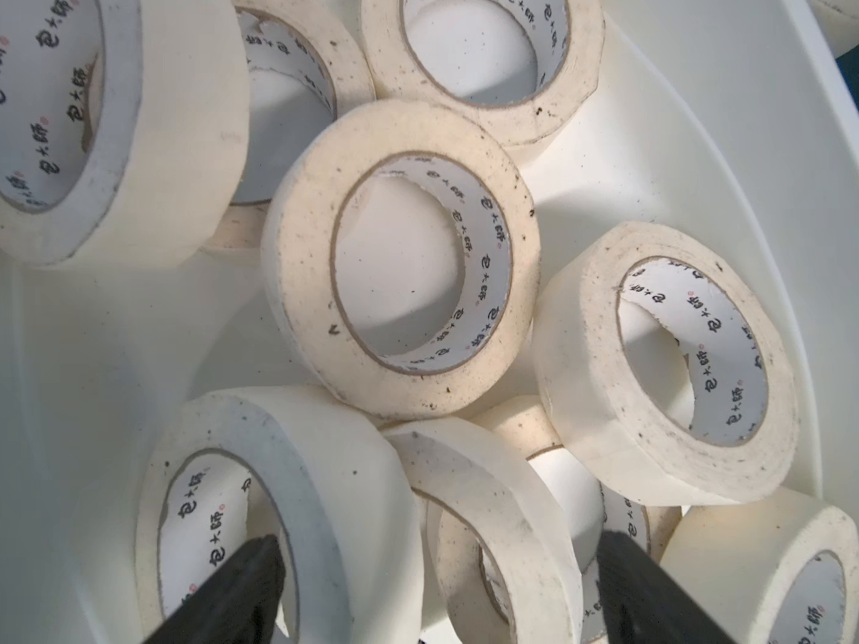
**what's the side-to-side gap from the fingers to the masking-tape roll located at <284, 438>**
It's 1.8 in to the left.

